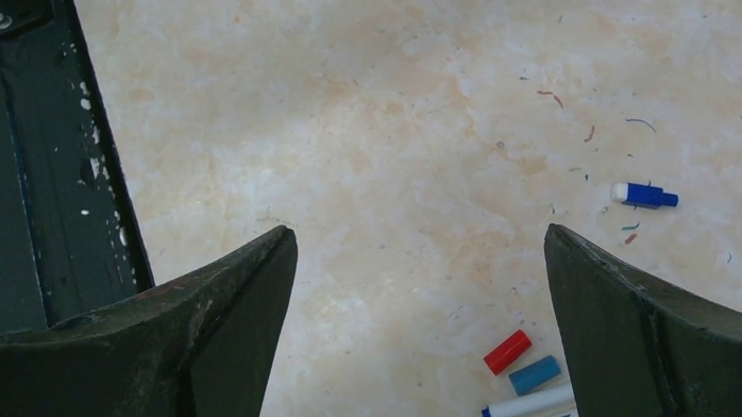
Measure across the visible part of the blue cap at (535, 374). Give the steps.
True span ≈ 3.0 cm
Edges: (513, 386), (557, 364)
Apparent span = √((557 − 513)² + (386 − 364)²) = 49 px
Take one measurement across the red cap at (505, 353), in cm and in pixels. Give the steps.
True span ≈ 2.9 cm
Edges: (489, 367), (526, 337)
Apparent span = √((526 − 489)² + (367 − 337)²) = 48 px
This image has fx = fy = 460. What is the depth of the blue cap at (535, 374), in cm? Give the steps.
Distance from the camera = focal length × true span ÷ apparent span = 460 × 3.0 ÷ 49 = 28.2 cm
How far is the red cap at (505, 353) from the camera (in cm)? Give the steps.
Distance from the camera = focal length × true span ÷ apparent span = 460 × 2.9 ÷ 48 = 27.8 cm
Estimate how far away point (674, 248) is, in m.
0.302
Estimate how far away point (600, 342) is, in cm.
10.2
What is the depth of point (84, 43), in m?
0.402
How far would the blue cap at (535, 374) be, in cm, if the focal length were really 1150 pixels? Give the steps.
Distance from the camera = focal length × true span ÷ apparent span = 1150 × 3.0 ÷ 49 = 70.4 cm
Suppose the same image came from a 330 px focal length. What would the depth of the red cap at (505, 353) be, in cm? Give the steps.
Distance from the camera = focal length × true span ÷ apparent span = 330 × 2.9 ÷ 48 = 19.9 cm
